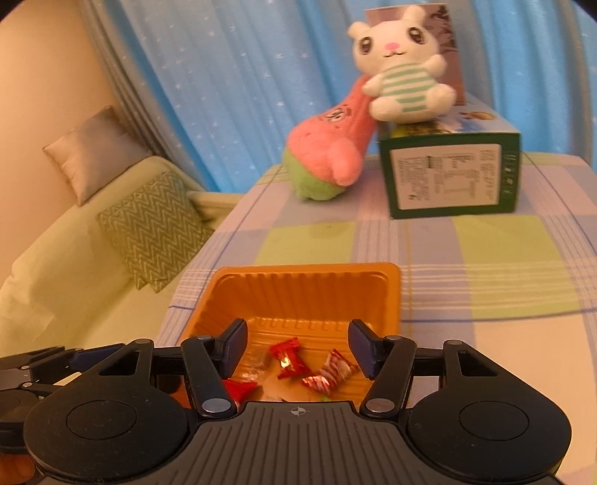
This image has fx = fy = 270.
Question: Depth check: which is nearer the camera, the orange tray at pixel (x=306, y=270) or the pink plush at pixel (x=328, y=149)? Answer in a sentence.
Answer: The orange tray at pixel (x=306, y=270) and the pink plush at pixel (x=328, y=149) differ in depth, and the closer of them is the orange tray.

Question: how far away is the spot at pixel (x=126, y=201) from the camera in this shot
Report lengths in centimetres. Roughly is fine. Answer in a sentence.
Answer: Measured from the camera, the spot at pixel (x=126, y=201) is 99 cm away.

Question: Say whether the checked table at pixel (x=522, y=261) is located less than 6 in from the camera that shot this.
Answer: nope

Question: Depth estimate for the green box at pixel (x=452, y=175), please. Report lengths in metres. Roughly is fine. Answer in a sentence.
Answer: The distance from the camera to the green box at pixel (x=452, y=175) is 0.32 m.

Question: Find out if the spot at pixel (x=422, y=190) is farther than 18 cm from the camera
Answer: yep

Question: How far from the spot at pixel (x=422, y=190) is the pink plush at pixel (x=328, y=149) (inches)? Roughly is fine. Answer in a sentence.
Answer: Taking depth into account, the pink plush at pixel (x=328, y=149) and the spot at pixel (x=422, y=190) are 6 in apart.

